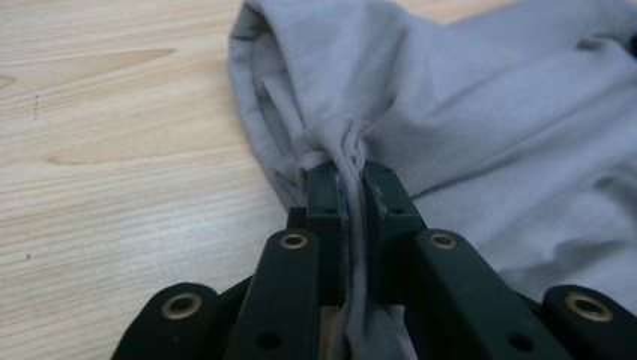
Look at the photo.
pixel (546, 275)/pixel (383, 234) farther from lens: Pixel (546, 275)
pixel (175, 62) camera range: 6.4 inches
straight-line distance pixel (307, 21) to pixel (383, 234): 4.0 inches
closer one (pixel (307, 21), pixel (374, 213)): Pixel (374, 213)
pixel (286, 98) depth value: 5.2 inches
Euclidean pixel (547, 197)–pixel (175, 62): 6.8 inches
